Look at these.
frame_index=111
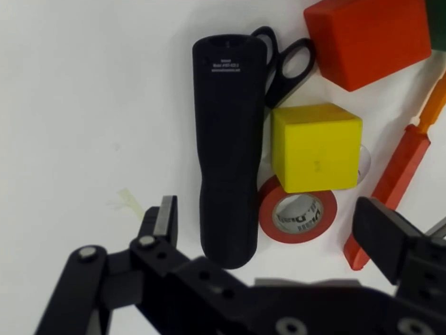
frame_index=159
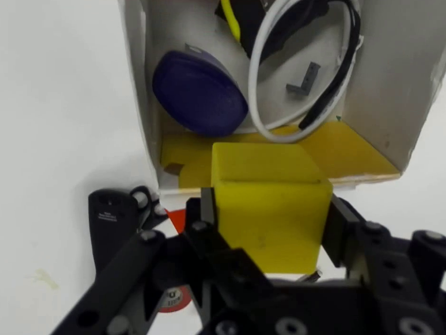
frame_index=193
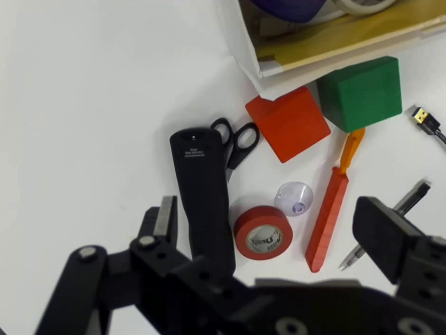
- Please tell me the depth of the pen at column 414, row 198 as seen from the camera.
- 39.1 centimeters.
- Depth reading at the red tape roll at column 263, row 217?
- 36.0 centimeters.
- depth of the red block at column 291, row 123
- 27.8 centimeters.
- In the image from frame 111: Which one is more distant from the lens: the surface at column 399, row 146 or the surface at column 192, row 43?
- The surface at column 399, row 146.
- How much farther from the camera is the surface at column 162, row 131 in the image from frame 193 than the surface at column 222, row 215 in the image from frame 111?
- 5.0 centimeters.
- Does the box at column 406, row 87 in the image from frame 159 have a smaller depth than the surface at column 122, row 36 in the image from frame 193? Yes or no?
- Yes.
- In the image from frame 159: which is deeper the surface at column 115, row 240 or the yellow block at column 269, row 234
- The surface at column 115, row 240.
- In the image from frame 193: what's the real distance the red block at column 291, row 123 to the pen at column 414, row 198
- 21.1 centimeters.
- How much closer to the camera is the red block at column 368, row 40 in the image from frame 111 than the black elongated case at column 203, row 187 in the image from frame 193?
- 12.8 centimeters.
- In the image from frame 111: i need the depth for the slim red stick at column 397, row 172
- 27.2 centimeters.
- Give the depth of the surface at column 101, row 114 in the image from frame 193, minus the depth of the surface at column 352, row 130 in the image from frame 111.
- 8.7 centimeters.
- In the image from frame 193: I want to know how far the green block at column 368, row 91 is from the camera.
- 27.3 centimeters.
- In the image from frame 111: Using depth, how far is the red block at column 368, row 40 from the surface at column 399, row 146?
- 11.7 centimeters.
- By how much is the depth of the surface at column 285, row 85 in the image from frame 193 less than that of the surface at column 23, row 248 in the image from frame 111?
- 8.2 centimeters.
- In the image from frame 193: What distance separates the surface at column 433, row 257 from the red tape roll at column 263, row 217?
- 25.3 centimeters.
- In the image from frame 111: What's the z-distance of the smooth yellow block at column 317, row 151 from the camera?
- 21.7 centimeters.
